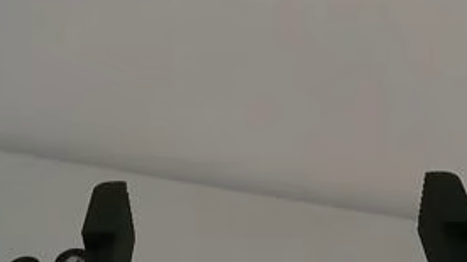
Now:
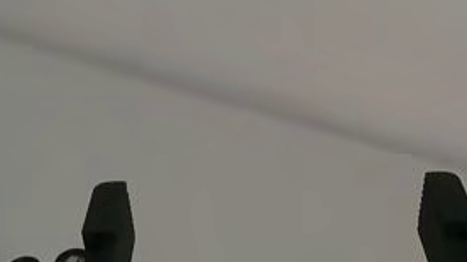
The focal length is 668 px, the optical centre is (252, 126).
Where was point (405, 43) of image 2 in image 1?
[337, 54]
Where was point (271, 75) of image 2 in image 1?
[207, 95]
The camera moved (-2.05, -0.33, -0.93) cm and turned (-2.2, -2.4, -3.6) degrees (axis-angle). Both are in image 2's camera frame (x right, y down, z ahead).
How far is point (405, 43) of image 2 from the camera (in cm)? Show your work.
Match in image 1: (337, 54)
Lens distortion: small
With the camera's turn undone = (337, 54) rotated by (2.2, 2.4, 3.6) degrees = (371, 34)
Parallax in x = 371 - 405 = -34 px
Pixels from centre = 371 - 252 = 119 px
Depth = (focal length × move right - pixels from centre × move ahead) / parallax = (668 × (-2.05) - 119 × (-0.93)) / (-34) = (-1369.4 - (-110.67)) / (-34) = -1258.73 / (-34) = 37.0 cm
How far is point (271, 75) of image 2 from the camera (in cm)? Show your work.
Match in image 1: (207, 95)
Lens distortion: small
With the camera's turn undone = (207, 95) rotated by (2.2, 2.4, 3.6) degrees = (238, 67)
Parallax in x = 238 - 271 = -33 px
Pixels from centre = 238 - 252 = -14 px
Depth = (focal length × move right - pixels from centre × move ahead) / parallax = (668 × (-2.05) - (-14) × (-0.93)) / (-33) = (-1369.4 - 13.02) / (-33) = -1382.42 / (-33) = 41.9 cm
